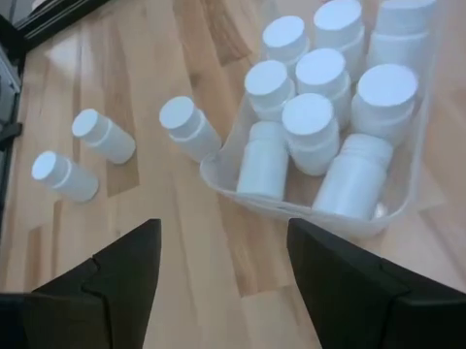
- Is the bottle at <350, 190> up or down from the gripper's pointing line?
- It's down in the gripper's frame.
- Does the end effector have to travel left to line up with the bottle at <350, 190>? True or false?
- false
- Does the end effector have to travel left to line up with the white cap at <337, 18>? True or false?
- false
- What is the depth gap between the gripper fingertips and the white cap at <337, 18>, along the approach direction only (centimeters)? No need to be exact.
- 18 cm forward.
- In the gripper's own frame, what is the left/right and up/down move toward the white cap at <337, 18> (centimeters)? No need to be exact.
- Go 10 cm right and 9 cm up.
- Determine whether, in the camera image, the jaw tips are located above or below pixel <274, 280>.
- In the camera image, the jaw tips are above pixel <274, 280>.
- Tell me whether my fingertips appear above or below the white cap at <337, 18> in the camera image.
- In the camera image, the fingertips are below the white cap at <337, 18>.
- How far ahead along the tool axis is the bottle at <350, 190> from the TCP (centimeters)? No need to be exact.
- Something like 11 cm.
